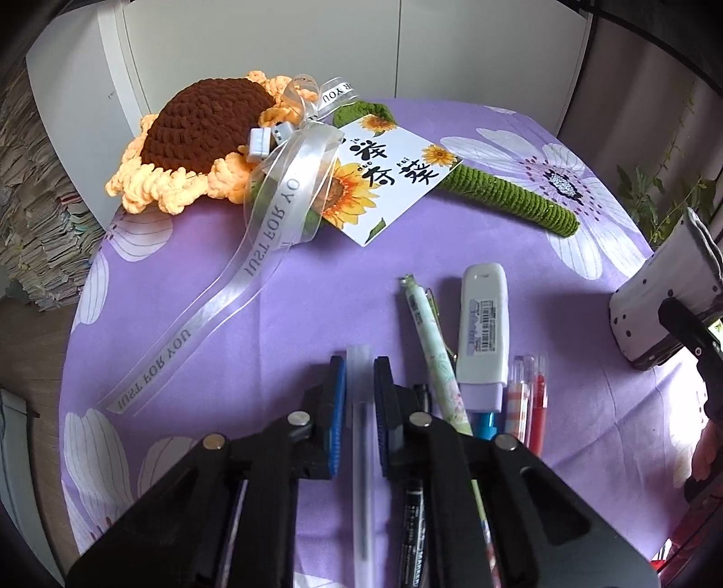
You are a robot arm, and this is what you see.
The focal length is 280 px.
Question: distance from pixel (330, 459) to pixel (469, 74)?
[1] 69.7 cm
[2] 46.7 cm
Answer: [1] 69.7 cm

Question: how far between pixel (316, 248) and pixel (547, 136)
[1] 38.3 cm
[2] 20.9 cm
Answer: [1] 38.3 cm

Question: From this vantage point, how far off is pixel (430, 237)?
[1] 30.9 cm
[2] 5.4 cm
[3] 17.2 cm
[4] 9.6 cm
Answer: [3] 17.2 cm

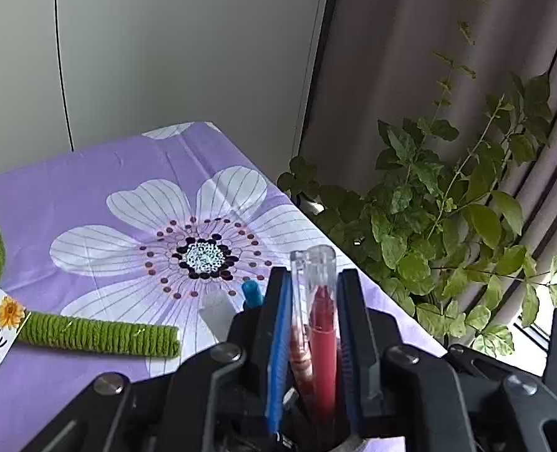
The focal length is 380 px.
Question: distance from pixel (207, 120) to pixel (23, 315)?
[1] 88.8 cm
[2] 59.2 cm
[3] 133.0 cm
[4] 39.5 cm
Answer: [2] 59.2 cm

Question: how far between pixel (473, 235) and pixel (464, 175)
[1] 28.8 cm
[2] 14.8 cm
Answer: [2] 14.8 cm

Question: From this vantage point, how far off is pixel (464, 175)?
[1] 59.1 cm
[2] 115.7 cm
[3] 226.2 cm
Answer: [1] 59.1 cm

